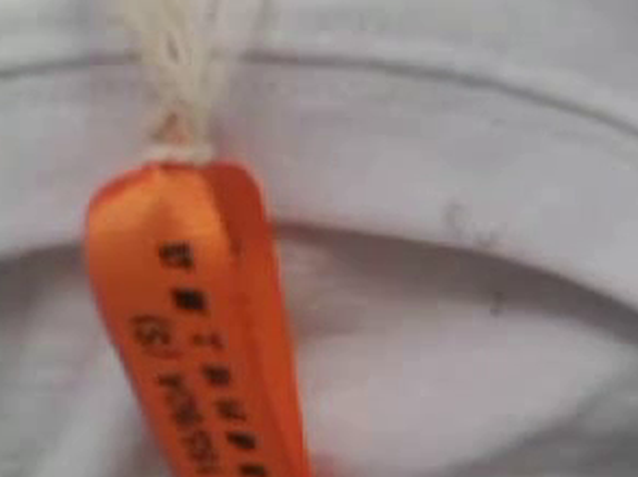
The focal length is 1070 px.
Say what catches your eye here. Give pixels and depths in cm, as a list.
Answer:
- orange tag [205, 343]: 10.2 cm

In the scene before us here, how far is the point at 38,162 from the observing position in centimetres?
11.1

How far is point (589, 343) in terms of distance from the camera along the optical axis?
0.413 feet

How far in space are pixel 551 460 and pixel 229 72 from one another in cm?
6.3

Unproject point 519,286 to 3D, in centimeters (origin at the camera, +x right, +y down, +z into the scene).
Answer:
(2.3, 0.6, 12.2)

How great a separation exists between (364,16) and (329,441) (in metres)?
0.050

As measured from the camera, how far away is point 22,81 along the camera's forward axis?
0.356ft

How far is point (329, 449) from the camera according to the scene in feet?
0.420

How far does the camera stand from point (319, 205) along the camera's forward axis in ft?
0.381

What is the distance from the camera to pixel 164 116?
0.109 m

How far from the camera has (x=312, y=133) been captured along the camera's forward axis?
0.113 metres

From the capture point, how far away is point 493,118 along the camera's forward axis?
0.114 metres

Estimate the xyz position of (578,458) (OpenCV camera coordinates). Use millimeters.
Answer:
(32, 27, 132)

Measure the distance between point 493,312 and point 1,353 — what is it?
5.5 cm

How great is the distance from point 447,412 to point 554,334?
1.6cm

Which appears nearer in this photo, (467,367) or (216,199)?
(216,199)
